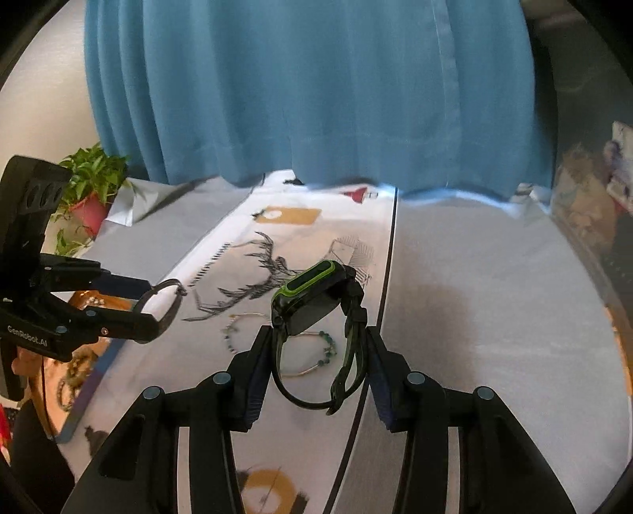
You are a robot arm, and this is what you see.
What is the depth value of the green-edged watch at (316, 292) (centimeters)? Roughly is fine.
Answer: It's 11 centimeters away.
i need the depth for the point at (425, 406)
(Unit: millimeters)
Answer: The point at (425, 406) sits about 60 millimeters away.
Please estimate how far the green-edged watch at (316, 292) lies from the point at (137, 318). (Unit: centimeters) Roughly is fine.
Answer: Estimated: 12 centimeters.
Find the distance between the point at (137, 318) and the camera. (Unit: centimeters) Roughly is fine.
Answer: It's about 12 centimeters away.
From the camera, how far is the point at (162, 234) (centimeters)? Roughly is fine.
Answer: Close to 45 centimeters.
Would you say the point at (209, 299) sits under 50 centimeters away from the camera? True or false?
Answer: True.
